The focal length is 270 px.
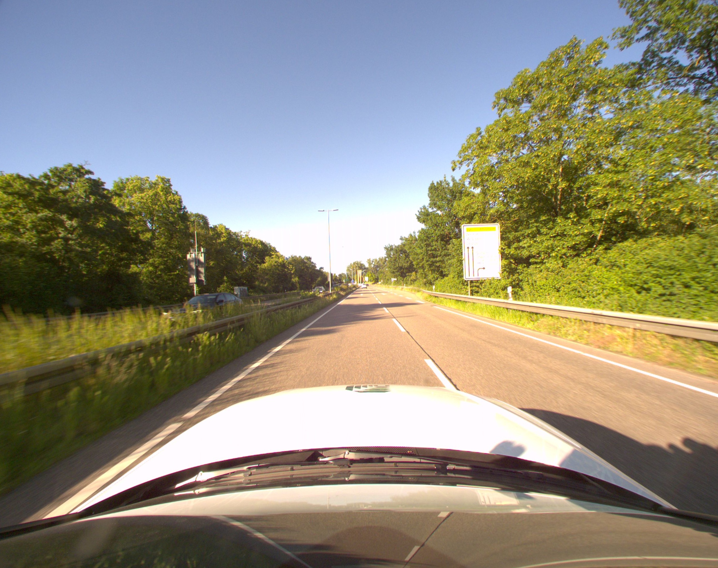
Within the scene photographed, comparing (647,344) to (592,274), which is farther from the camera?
(592,274)

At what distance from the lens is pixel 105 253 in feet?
56.7

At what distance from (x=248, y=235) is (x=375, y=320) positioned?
72.5 metres

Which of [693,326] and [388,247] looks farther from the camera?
[388,247]

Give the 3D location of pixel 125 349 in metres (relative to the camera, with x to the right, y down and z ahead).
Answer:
(-3.55, 0.98, 3.99)

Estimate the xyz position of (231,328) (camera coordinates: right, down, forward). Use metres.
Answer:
(-3.69, 1.25, 7.45)

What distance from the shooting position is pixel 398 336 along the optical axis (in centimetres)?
767

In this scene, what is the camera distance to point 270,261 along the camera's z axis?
2271 inches

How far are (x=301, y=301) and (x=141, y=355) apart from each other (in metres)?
11.1

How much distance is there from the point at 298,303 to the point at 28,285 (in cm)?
1279

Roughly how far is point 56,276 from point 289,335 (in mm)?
15215

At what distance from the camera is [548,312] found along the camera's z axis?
8074 mm

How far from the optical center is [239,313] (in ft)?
27.6

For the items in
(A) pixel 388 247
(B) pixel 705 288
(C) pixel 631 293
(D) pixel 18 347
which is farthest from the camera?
(A) pixel 388 247

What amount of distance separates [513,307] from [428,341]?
516 cm

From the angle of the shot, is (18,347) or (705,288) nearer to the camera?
(18,347)

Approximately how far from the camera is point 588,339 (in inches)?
237

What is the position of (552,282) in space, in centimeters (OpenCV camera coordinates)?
(873, -1, 1247)

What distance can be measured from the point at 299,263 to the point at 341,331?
236ft

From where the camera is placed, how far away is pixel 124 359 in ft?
13.1

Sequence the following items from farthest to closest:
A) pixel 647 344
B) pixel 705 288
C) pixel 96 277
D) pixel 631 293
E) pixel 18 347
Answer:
1. pixel 96 277
2. pixel 631 293
3. pixel 705 288
4. pixel 647 344
5. pixel 18 347

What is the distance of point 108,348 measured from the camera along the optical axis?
371cm

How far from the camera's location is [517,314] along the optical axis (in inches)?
381
